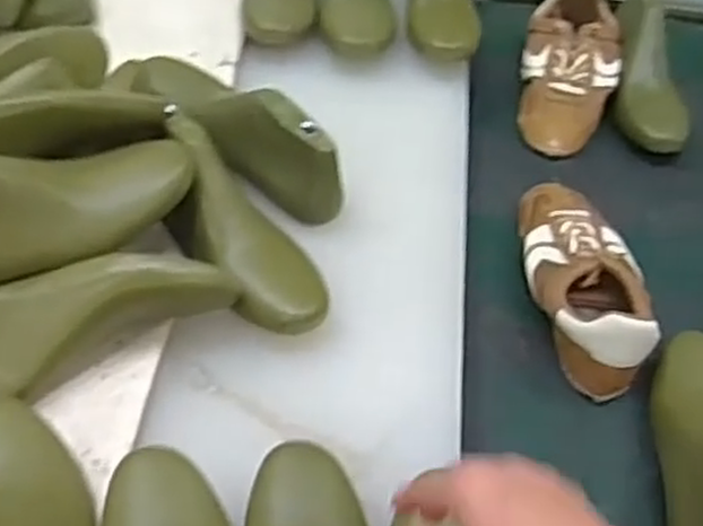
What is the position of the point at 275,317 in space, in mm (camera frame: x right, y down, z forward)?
(-56, 41, 633)

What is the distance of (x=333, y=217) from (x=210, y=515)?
291mm

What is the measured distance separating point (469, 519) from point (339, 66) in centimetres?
61.0

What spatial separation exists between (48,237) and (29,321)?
2.32 inches

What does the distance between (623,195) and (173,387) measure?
1.594 feet

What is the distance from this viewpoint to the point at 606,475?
0.649 m

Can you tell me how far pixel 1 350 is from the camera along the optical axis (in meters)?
0.590

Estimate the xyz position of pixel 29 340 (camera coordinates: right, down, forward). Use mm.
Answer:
(-221, 54, 594)

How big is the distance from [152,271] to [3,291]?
0.328 feet

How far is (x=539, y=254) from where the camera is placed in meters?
0.749

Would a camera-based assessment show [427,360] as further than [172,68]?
No

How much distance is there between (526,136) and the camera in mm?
907

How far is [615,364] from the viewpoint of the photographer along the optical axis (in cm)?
67.0

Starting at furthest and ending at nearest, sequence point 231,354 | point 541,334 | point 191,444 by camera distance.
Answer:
point 541,334 → point 231,354 → point 191,444

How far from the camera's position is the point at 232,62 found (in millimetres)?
878

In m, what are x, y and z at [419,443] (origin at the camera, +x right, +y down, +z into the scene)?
(0.049, 0.128, 0.599)

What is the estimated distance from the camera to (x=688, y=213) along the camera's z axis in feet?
2.781

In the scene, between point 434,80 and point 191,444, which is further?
point 434,80

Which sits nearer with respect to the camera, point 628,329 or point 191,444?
point 191,444

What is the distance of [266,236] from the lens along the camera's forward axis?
0.669 m

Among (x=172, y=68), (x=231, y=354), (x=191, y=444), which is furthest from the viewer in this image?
(x=172, y=68)

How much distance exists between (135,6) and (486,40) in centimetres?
40.4

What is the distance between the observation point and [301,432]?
59.7 centimetres
